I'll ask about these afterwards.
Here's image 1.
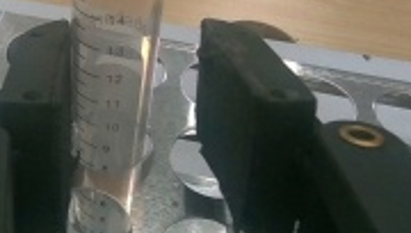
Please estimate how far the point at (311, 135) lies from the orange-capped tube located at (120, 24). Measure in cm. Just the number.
3.5
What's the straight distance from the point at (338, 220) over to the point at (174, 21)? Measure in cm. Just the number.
23.2
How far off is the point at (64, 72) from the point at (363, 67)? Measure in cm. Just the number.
20.8
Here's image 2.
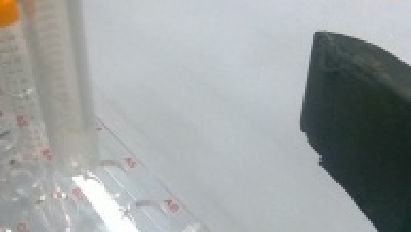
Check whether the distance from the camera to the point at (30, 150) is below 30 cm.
Yes.
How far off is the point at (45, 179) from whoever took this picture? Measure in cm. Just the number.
17.7
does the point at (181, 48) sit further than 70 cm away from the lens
No.
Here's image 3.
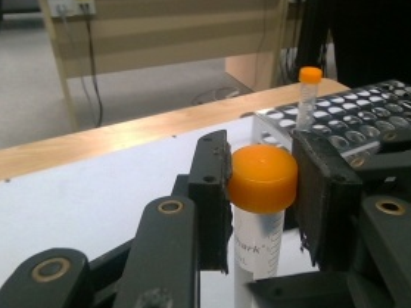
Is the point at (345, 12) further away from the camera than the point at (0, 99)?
No.
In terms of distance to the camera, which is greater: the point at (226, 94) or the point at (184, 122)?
point at (226, 94)
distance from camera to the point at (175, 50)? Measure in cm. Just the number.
158.3
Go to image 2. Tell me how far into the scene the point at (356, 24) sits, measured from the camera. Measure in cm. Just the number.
36.9
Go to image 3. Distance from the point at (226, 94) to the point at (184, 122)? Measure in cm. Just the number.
167.5
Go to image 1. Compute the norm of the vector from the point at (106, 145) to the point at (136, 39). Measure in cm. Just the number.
2.3
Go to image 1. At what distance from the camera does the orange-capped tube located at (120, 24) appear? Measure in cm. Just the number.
8.2
